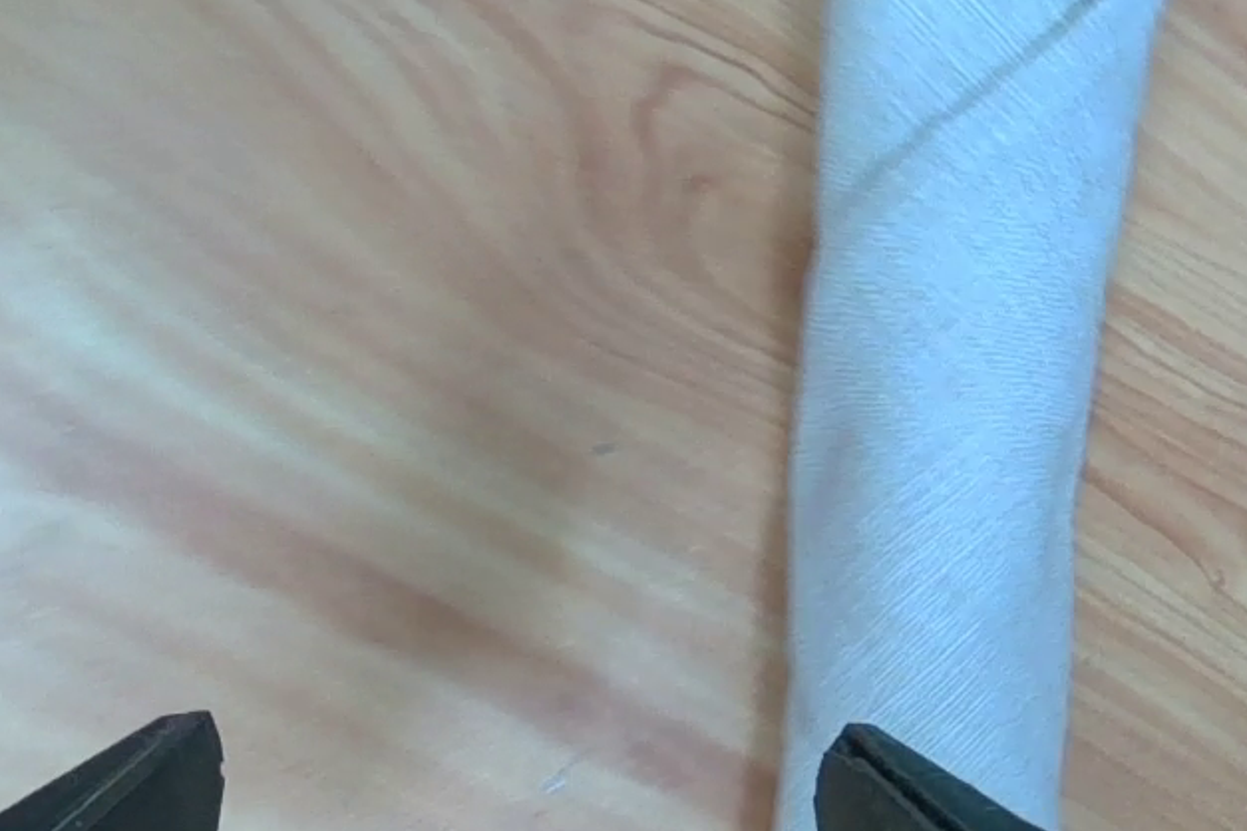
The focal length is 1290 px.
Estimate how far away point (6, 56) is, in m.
0.211
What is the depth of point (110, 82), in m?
0.214
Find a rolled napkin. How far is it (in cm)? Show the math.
Position in the image: (965, 486)
Opposite edges: (787, 515), (1072, 542)
Apparent size = sqrt((1072 - 787)**2 + (542 - 515)**2) = 286 px
True size ~ 5.3 cm
Distance = focal length * true size / apparent size = 1290 * 5.3 / 286 = 23.9 cm
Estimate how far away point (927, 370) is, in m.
0.222
